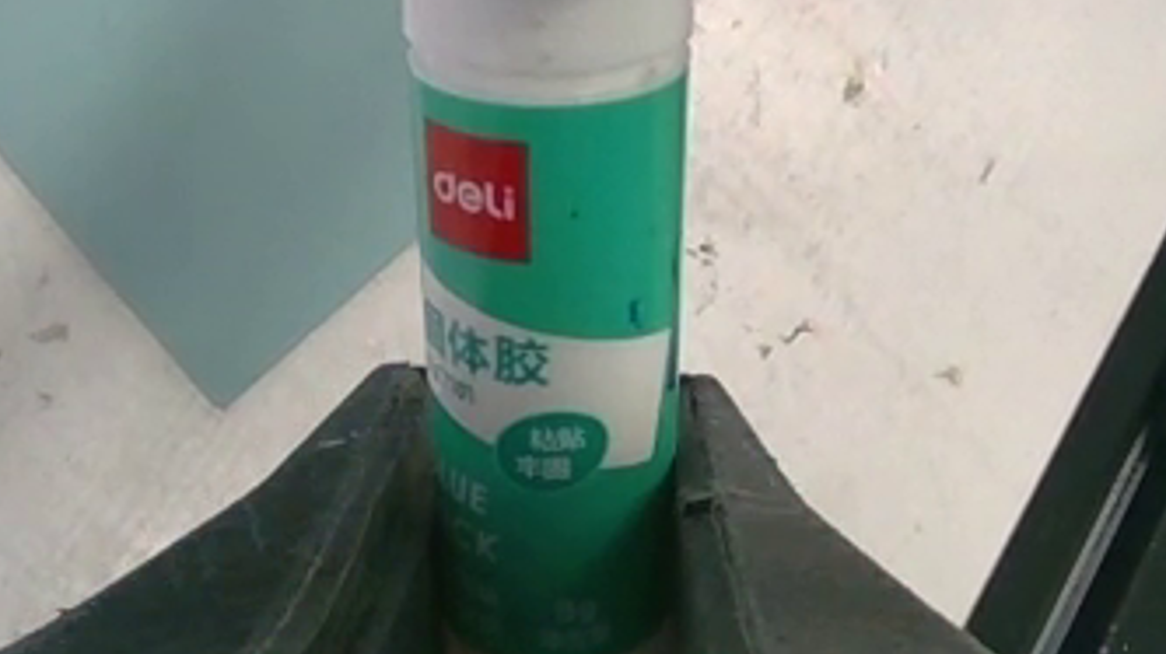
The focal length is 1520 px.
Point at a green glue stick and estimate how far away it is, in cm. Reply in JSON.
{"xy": [547, 68], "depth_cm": 9.6}
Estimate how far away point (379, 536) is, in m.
0.10
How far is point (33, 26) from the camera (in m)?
0.26
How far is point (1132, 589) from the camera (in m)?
0.37
